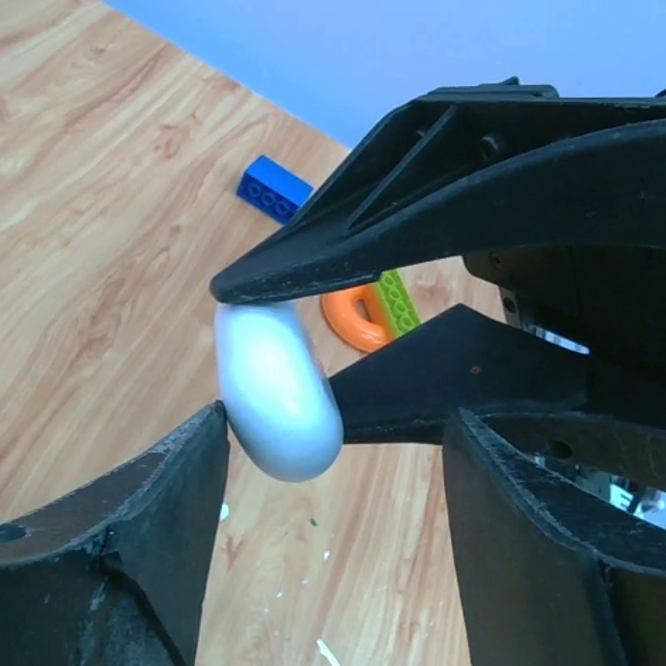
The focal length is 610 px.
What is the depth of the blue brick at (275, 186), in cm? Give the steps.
Physical size ≈ 4.8 cm
Edges: (260, 210), (286, 169)
Size in pixels = √((286 - 260)² + (210 - 169)²) = 49 px
Distance from the camera = focal length · physical size / size in pixels = 610 · 4.8 / 49 = 59.8 cm
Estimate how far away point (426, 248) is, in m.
0.136
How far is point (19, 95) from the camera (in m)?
0.570
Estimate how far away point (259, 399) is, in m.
0.141
